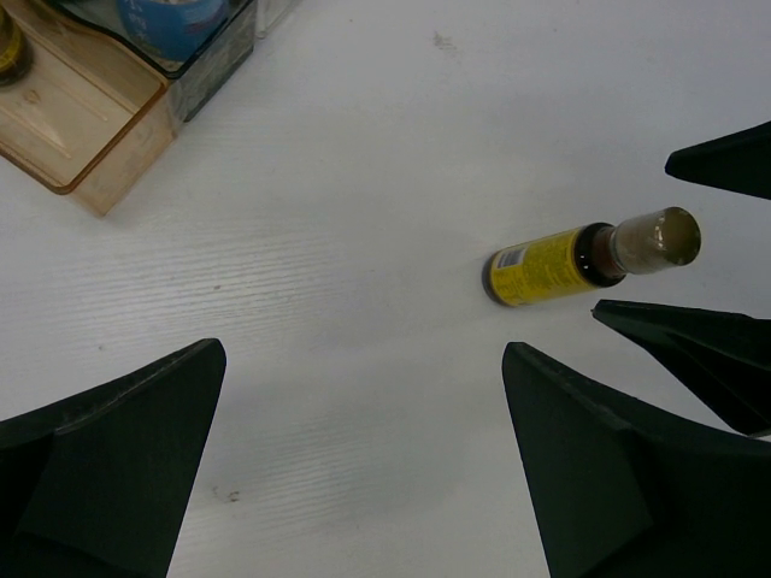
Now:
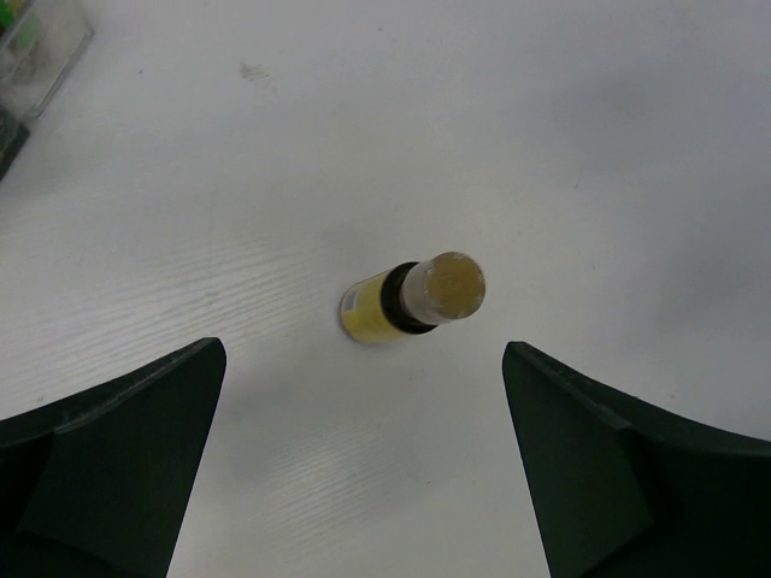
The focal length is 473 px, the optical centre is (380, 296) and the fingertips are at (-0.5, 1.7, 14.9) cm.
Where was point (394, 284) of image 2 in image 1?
[592, 239]
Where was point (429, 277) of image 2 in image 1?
[661, 224]
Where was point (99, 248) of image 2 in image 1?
[290, 164]
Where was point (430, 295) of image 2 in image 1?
[662, 240]
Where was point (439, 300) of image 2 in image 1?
[667, 245]
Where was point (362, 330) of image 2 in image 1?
[519, 286]
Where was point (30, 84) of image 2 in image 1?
[268, 9]
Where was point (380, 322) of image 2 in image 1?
[558, 275]
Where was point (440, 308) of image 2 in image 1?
[666, 253]
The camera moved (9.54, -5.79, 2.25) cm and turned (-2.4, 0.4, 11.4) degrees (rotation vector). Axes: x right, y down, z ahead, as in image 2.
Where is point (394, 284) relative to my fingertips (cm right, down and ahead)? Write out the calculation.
In image 1: (592, 239)
Lens distortion: small
Without the rotation = (592, 239) rotated by (2.4, -0.4, -11.4) degrees = (572, 178)
Parallax in x = 572 - 394 = 178 px
Pixels from centre = 572 - 380 = 192 px
Depth = (focal length × move right - pixels from centre × move ahead) / parallax = (473 × 9.54 - 192 × 2.25) / 178 = (4512.42 - 432) / 178 = 4080.42 / 178 = 22.9 cm
Right of the camera = (x - centre x) × depth / focal length = (394 - 380) × 22.9 / 473 = 0.7 cm
Down from the camera = (y - centre y) × depth / focal length = (284 - 296) × 22.9 / 473 = -0.6 cm
From the fingertips = (right, down, depth) - fingertips = (0.7, -0.6, 22.9) - (-0.5, 1.7, 14.9) = (1.2, -2.3, 8.0) cm
Would closing now pinch that exact spot? no
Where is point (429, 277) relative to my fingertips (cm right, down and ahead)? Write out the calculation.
In image 1: (661, 224)
Lens distortion: small
Without the rotation = (661, 224) rotated by (2.4, -0.4, -11.4) degrees = (637, 150)
Parallax in x = 637 - 429 = 208 px
Pixels from centre = 637 - 380 = 257 px
Depth = (focal length × move right - pixels from centre × move ahead) / parallax = (473 × 9.54 - 257 × 2.25) / 208 = (4512.42 - 578.25) / 208 = 3934.17 / 208 = 18.9 cm
Right of the camera = (x - centre x) × depth / focal length = (429 - 380) × 18.9 / 473 = 2.0 cm
Down from the camera = (y - centre y) × depth / focal length = (277 - 296) × 18.9 / 473 = -0.8 cm
From the fingertips = (right, down, depth) - fingertips = (2.0, -0.8, 18.9) - (-0.5, 1.7, 14.9) = (2.5, -2.5, 4.0) cm
Would closing now pinch that exact spot? no
